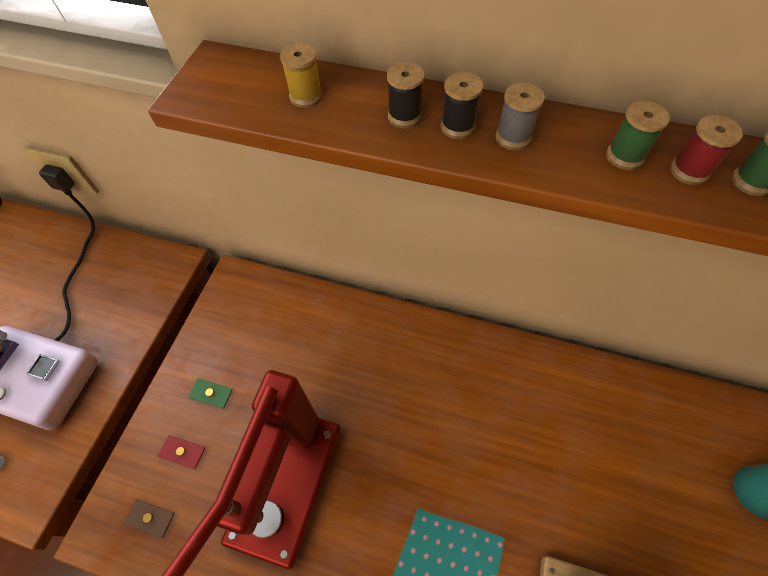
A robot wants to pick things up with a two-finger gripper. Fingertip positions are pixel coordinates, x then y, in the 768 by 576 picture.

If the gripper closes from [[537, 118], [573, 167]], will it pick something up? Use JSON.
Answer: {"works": false, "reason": "finger_hits_object"}

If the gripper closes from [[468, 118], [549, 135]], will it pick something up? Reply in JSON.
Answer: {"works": false, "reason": "blocked"}

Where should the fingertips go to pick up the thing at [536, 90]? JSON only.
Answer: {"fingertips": [[496, 114], [533, 142]]}

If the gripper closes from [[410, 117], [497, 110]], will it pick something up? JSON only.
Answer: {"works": false, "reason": "blocked"}

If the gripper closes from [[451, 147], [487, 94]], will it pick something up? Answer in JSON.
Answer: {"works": true}

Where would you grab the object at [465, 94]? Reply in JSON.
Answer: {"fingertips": [[442, 87], [474, 148]]}

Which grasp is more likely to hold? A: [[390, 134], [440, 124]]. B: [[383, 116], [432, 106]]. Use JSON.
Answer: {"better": "B", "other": "slips"}

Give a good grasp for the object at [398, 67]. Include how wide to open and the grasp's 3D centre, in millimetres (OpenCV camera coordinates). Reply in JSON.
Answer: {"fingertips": [[376, 105], [435, 105]], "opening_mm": 50, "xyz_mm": [18, -155, 407]}

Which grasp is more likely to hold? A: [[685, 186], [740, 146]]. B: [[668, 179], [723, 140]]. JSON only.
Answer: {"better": "B", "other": "blocked"}

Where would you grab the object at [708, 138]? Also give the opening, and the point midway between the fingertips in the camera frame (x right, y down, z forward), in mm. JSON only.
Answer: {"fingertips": [[666, 156], [728, 163]], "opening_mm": 45, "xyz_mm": [242, -99, 369]}

